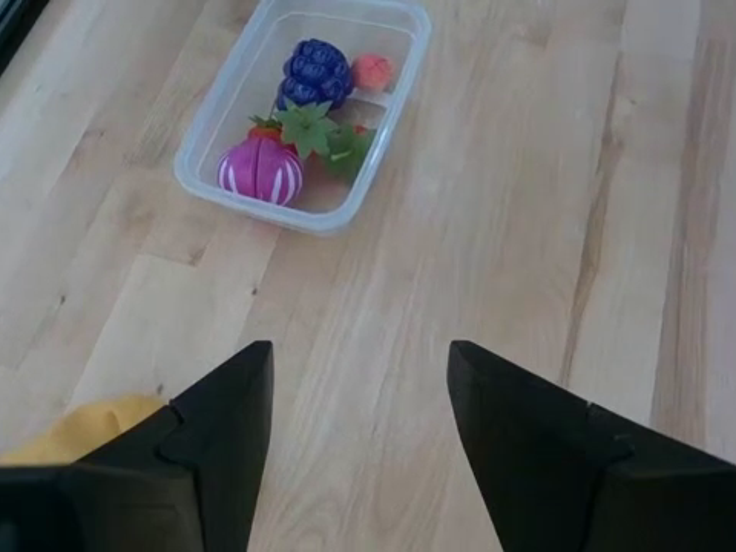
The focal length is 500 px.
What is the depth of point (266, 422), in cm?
9.5
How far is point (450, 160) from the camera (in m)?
0.336
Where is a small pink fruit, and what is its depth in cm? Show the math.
Location: (259, 169)
Edge pixels: (220, 158), (301, 178)
Apparent span = sqrt((301 - 220)**2 + (178 - 158)**2) = 83 px
Physical span ~ 5.1 cm
Depth = focal length * physical span / apparent span = 500 * 5.1 / 83 = 30.7 cm
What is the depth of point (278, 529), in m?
0.271
